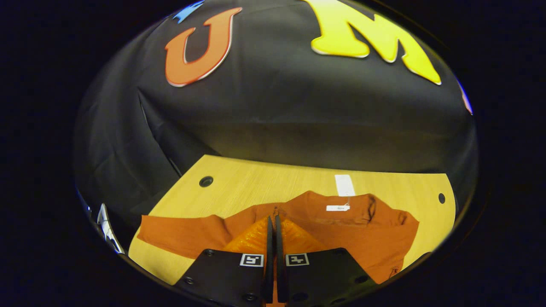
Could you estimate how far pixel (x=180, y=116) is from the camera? 35.7 centimetres
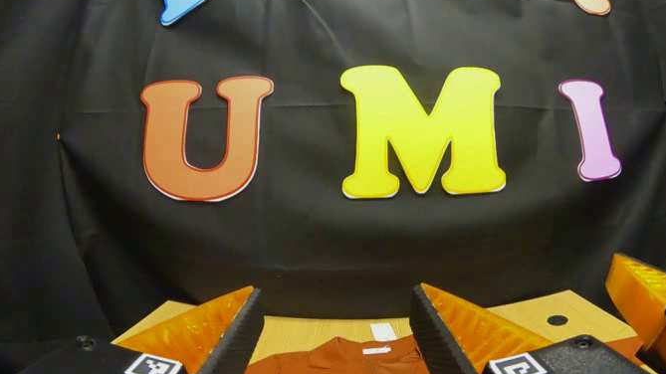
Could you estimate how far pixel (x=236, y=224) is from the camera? 67.8 centimetres
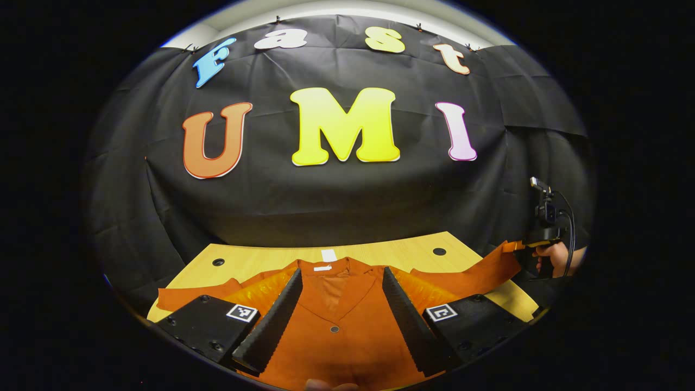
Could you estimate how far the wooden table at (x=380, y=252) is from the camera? 61.6 centimetres
